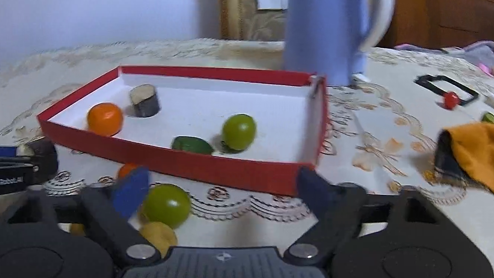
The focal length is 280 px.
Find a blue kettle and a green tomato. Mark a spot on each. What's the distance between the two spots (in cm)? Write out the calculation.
Blue kettle: at (332, 29), depth ≈ 38.1 cm
Green tomato: at (239, 130), depth ≈ 25.9 cm
Gap across the image ≈ 20.0 cm
Depth gap = 38.1 - 25.9 = 12.2 cm
Straight-line distance = √(gap across the image² + depth gap²) = √(20.0² + 12.2²) = 23.4 cm
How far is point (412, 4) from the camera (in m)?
0.849
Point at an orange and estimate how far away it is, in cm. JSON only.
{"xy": [105, 118], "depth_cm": 29.2}
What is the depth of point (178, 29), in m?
1.028
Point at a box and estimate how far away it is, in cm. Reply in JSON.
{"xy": [286, 104], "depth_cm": 34.9}
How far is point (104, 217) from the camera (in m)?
0.070
